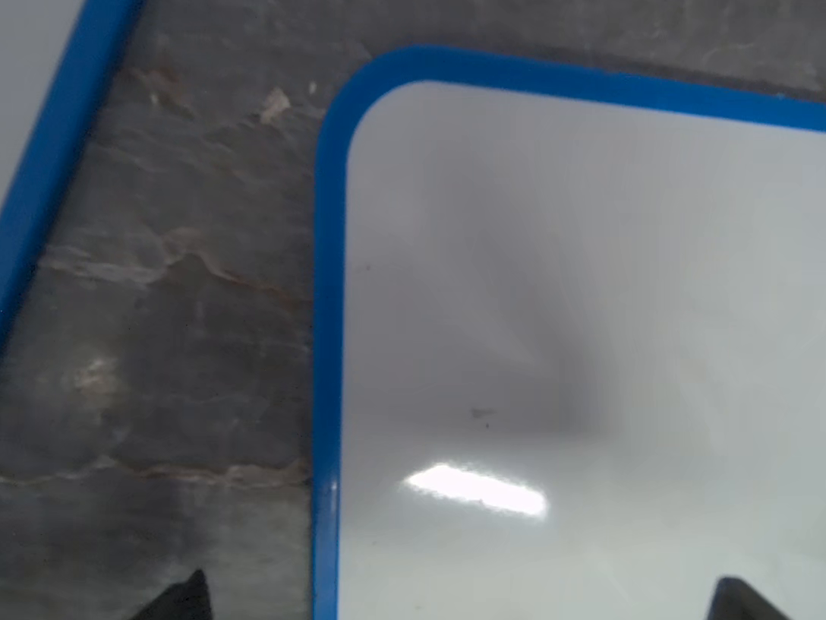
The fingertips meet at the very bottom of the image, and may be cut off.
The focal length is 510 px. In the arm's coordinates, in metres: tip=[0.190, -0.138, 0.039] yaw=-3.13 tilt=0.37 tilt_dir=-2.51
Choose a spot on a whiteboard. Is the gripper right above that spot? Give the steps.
Whiteboard: at (707, 333)
Spot straight below the gripper: (411, 528)
Error right in the picture ~ 0.075 m
Error up in the picture ~ 0.038 m
Picture right, in the arm's axes = (cos(yaw), sin(yaw)) = (cos(-3.13), sin(-3.13)) = (-1.000, -0.012)
Picture up, in the arm's axes = (-sin(yaw), cos(yaw)) = (0.012, -1.000)
Move = error right * picture right + error up * picture up = 0.075 * (-1.000, -0.012) + 0.038 * (0.012, -1.000) = (-0.075, -0.039) m
Goal = tip + move = (0.190, -0.138) + (-0.075, -0.039) = (0.115, -0.177) m
Distance to move = sqrt((-0.075)**2 + (-0.039)**2) = 0.085 m
Lined up (within 0.02 m)? 0.085 >= 0.02, so no
